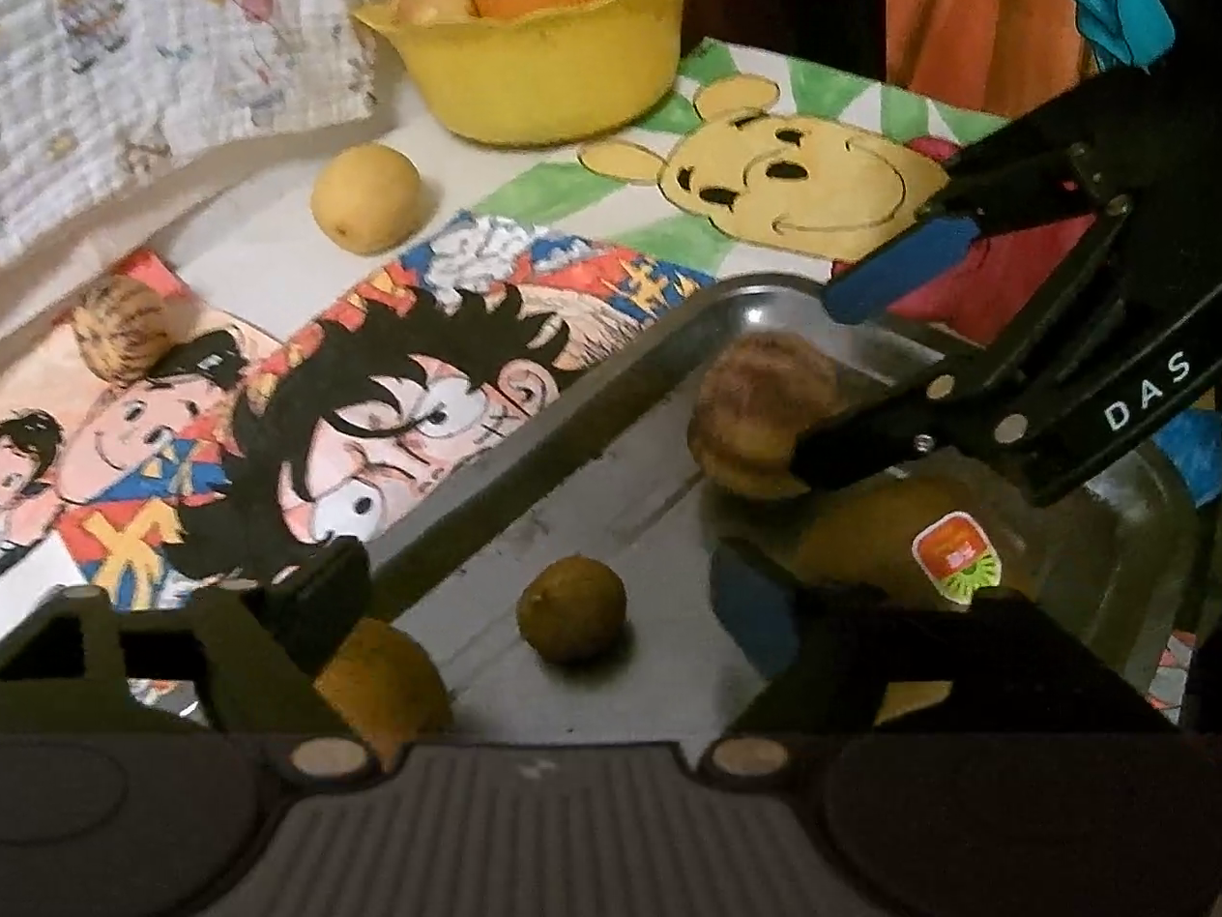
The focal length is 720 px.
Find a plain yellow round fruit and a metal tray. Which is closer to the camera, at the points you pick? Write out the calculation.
Plain yellow round fruit: pixel (368, 203), depth ~ 34.6 cm
Metal tray: pixel (599, 479), depth ~ 23.1 cm
Depths: 23.1 < 34.6
Closer: metal tray
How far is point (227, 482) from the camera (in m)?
0.265
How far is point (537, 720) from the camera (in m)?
0.177
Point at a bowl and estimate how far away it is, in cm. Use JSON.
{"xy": [551, 76], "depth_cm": 36.9}
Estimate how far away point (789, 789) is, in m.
0.054
